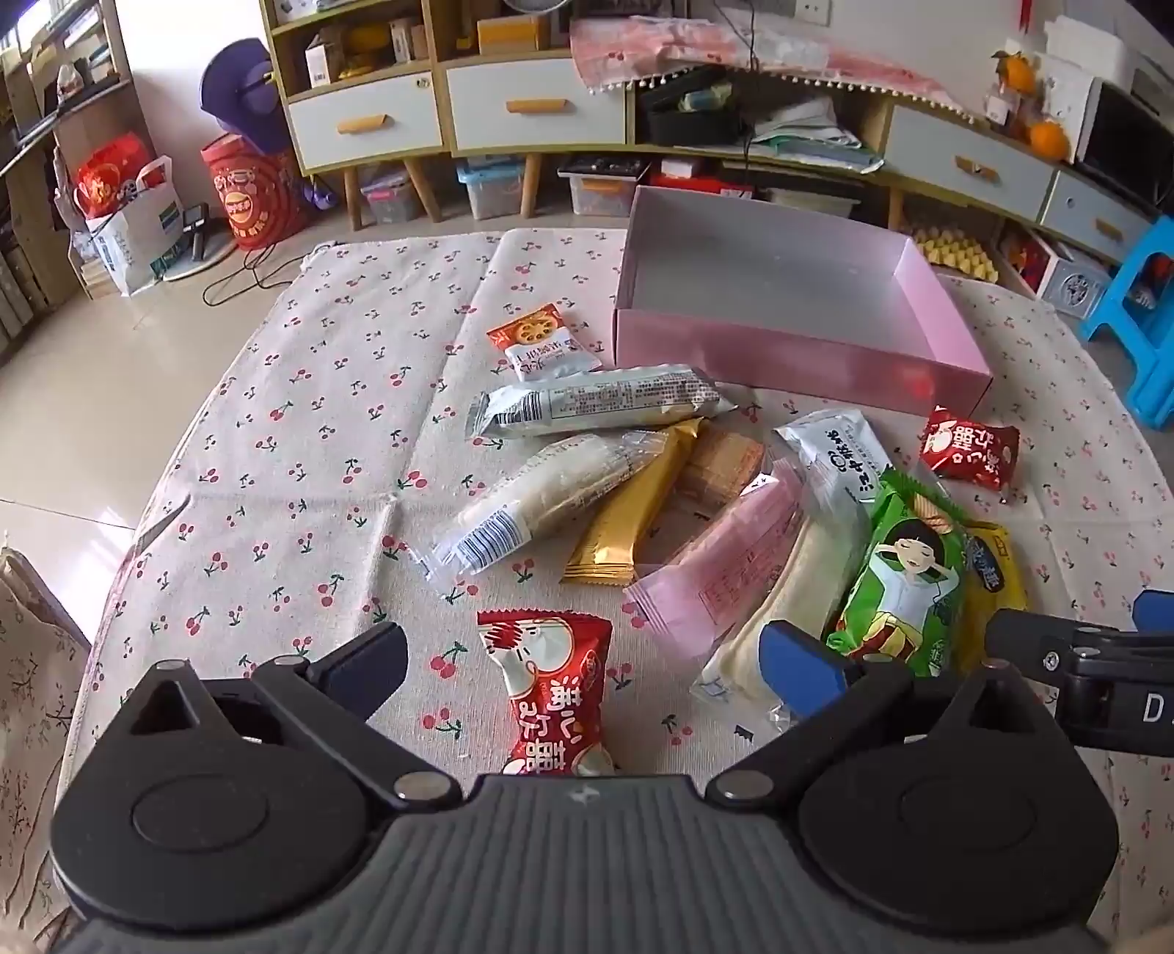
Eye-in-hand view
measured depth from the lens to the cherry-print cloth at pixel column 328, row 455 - 30.2 centimeters
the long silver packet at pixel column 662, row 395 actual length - 13.9 centimeters
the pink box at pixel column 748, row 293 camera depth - 38.2 centimeters
